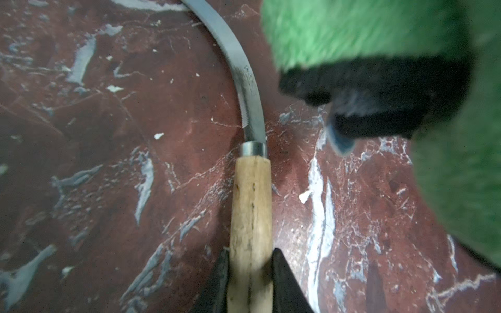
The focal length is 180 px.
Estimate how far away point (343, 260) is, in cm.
11.3
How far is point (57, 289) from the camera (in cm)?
8.3
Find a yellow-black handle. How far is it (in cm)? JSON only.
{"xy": [249, 294], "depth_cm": 7.6}
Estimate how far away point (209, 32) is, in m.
0.137
